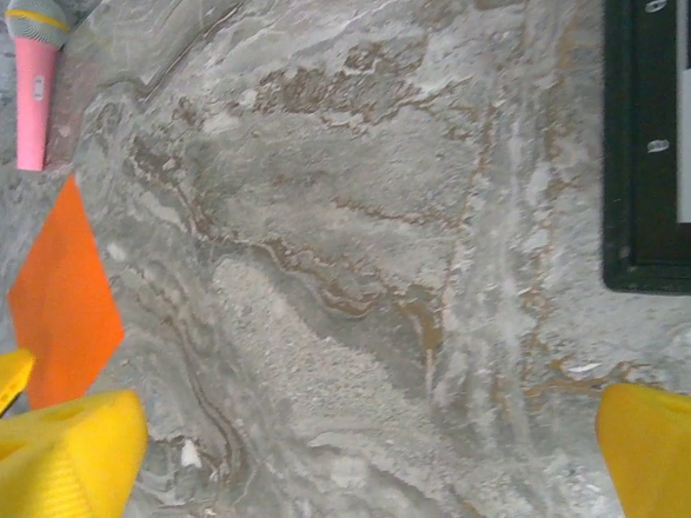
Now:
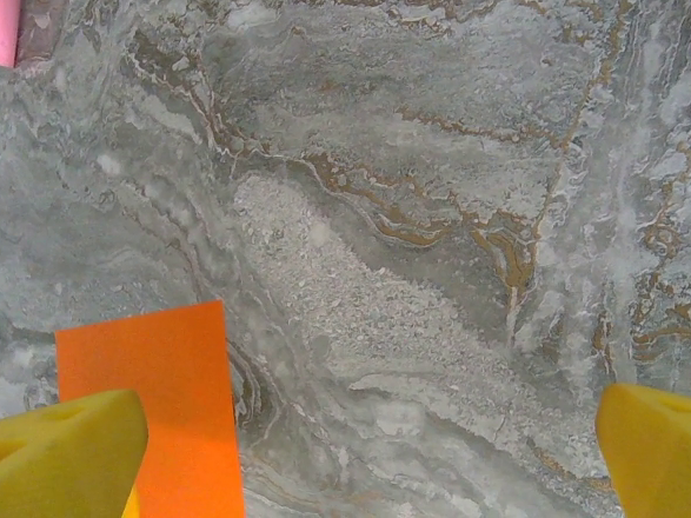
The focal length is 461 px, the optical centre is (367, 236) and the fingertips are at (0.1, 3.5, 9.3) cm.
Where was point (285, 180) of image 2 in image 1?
[250, 262]
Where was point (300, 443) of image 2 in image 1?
[272, 499]
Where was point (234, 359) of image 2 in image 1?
[218, 423]
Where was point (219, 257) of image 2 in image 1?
[203, 331]
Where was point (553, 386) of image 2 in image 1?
[466, 437]
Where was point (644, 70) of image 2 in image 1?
[510, 160]
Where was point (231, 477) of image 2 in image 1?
out of view
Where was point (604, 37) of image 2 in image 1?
[479, 134]
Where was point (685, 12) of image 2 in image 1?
[535, 113]
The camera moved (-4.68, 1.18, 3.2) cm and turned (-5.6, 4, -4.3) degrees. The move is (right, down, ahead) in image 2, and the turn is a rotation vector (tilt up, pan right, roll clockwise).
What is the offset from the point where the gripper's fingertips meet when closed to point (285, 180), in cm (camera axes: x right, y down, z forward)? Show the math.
Match in image 1: (250, 262)
Lens distortion: small
Corrected for the turn = (250, 262) rotated by (5.6, -4, 4.3) degrees = (215, 207)
Shift in x = 215 - 285 = -70 px
Pixels from centre = 215 - 367 = -152 px
Depth = (focal length * move right - pixels from centre * move ahead) / shift = (461 * (-4.68) - (-152) * 3.2) / (-70) = (-2157.48 - (-486.4)) / (-70) = -1671.08 / (-70) = 23.9 cm
Right of the camera = (x - centre x) * depth / focal length = (285 - 367) * 23.9 / 461 = -4.3 cm
Down from the camera = (y - centre y) * depth / focal length = (180 - 236) * 23.9 / 461 = -2.9 cm
From the fingertips = (right, down, depth) - fingertips = (-4.3, -2.9, 23.9) - (0.1, 3.5, 9.3) = (-4.4, -6.4, 14.6) cm
Would the fingertips close on that exact spot? no
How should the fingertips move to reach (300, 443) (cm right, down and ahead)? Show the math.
Match in image 1: (272, 499)
Lens distortion: small
Corrected for the turn = (272, 499) rotated by (5.6, -4, 4.3) degrees = (226, 438)
Shift in x = 226 - 300 = -74 px
Pixels from centre = 226 - 367 = -141 px
Depth = (focal length * move right - pixels from centre * move ahead) / shift = (461 * (-4.68) - (-141) * 3.2) / (-74) = (-2157.48 - (-451.2)) / (-74) = -1706.28 / (-74) = 23.1 cm
Right of the camera = (x - centre x) * depth / focal length = (300 - 367) * 23.1 / 461 = -3.4 cm
Down from the camera = (y - centre y) * depth / focal length = (443 - 236) * 23.1 / 461 = 10.4 cm
From the fingertips = (right, down, depth) - fingertips = (-3.4, 10.4, 23.1) - (0.1, 3.5, 9.3) = (-3.5, 6.9, 13.8) cm
Would the fingertips close on that exact spot? no
